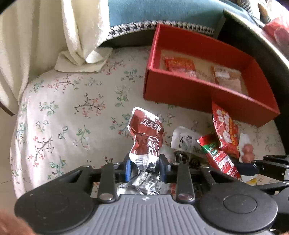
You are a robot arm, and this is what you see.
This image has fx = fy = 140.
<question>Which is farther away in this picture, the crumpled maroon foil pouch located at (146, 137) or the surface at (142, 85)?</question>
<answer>The surface at (142, 85).</answer>
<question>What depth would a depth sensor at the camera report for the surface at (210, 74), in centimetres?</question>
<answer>Approx. 27.7 centimeters.</answer>
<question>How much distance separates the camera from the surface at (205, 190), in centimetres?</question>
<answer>Approx. 7.3 centimeters.</answer>
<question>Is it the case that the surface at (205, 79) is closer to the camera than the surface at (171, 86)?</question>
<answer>No.</answer>
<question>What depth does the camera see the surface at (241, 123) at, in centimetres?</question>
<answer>Approx. 23.6 centimeters.</answer>
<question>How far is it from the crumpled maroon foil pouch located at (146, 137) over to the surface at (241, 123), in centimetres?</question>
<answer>Approx. 22.5 centimeters.</answer>
